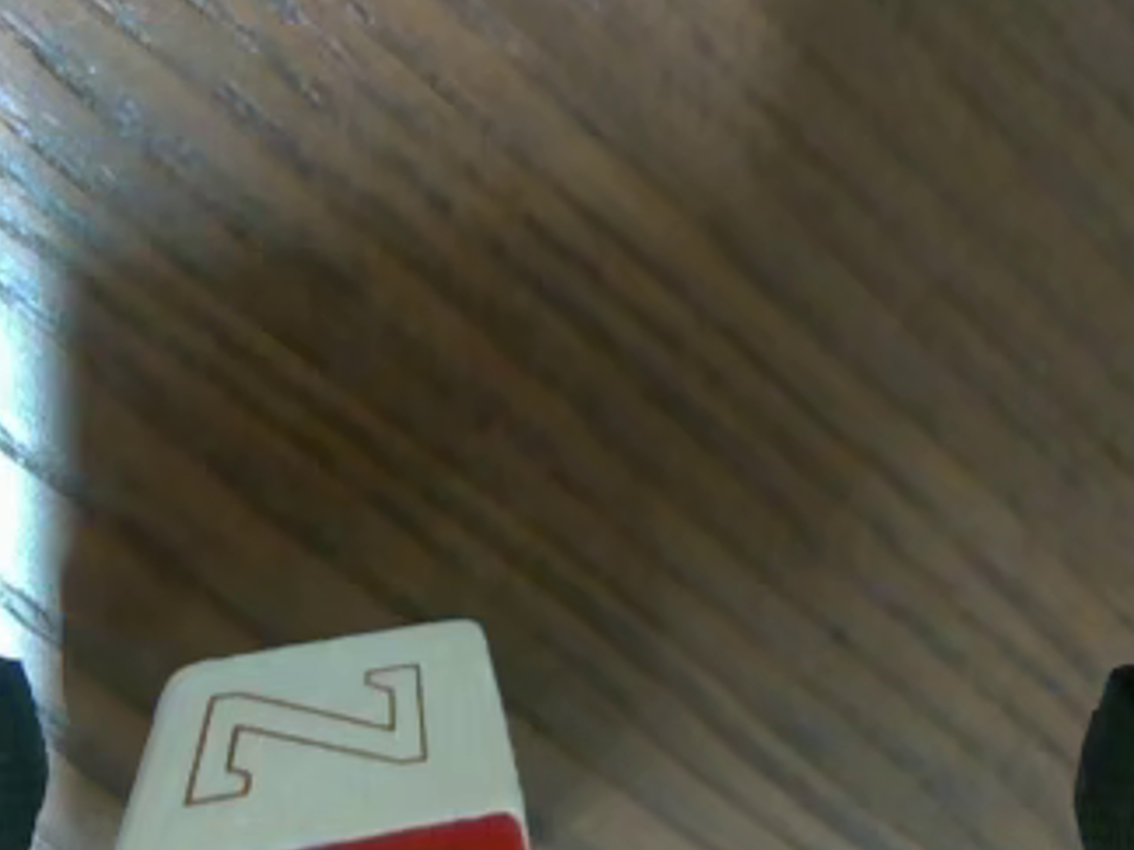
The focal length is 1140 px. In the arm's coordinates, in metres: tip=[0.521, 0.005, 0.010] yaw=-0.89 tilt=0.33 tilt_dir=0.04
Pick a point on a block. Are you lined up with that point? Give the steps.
Block: pixel (327, 820)
Going straight down, the gripper lands at: (533, 698)
Offset right in the image ≈ -0.017 m
Offset up in the image ≈ 0.000 m
Image right, in the arm's axes = (cos(yaw), sin(yaw)) = (cos(-0.89), sin(-0.89)) = (0.629, -0.777)
Image up, in the arm's axes = (-sin(yaw), cos(yaw)) = (0.777, 0.629)
Move = offset right * image right + offset up * image up = -0.017 * (0.629, -0.777) + 0.000 * (0.777, 0.629) = (-0.011, 0.013) m
Target = tip + move = (0.521, 0.005) + (-0.011, 0.013) = (0.510, 0.018) m
Length of the move = sqrt((-0.011)^2 + 0.013^2) = 0.017 m
Lined up (within 0.02 m)? 0.017 < 0.02, so yes
